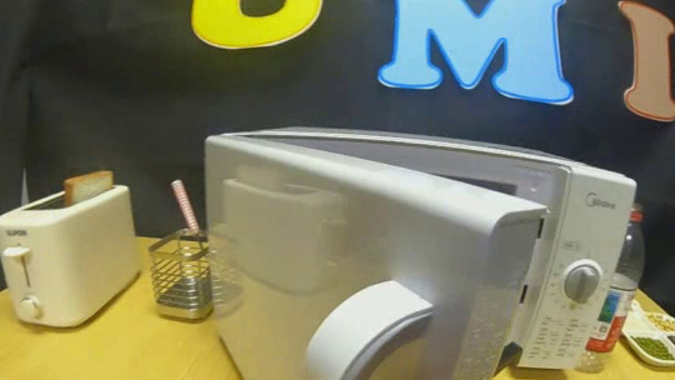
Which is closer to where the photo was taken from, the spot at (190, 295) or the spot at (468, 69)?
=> the spot at (190, 295)
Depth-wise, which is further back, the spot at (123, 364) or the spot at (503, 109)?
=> the spot at (503, 109)
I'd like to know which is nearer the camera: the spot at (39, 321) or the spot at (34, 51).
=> the spot at (39, 321)
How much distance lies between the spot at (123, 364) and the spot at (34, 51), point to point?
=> 92.3 centimeters
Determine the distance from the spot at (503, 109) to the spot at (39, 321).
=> 80.7 centimeters
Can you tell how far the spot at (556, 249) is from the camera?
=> 32.6 centimeters
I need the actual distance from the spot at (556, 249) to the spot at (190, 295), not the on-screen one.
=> 41.2 centimeters
